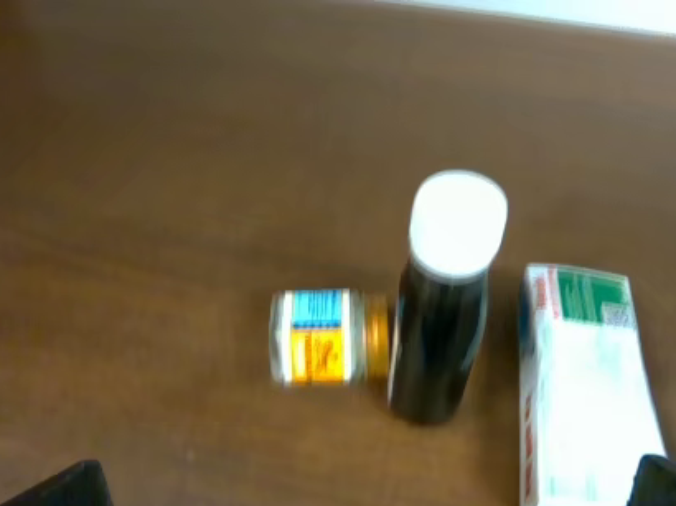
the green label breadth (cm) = 3
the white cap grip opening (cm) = 3
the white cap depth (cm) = 17
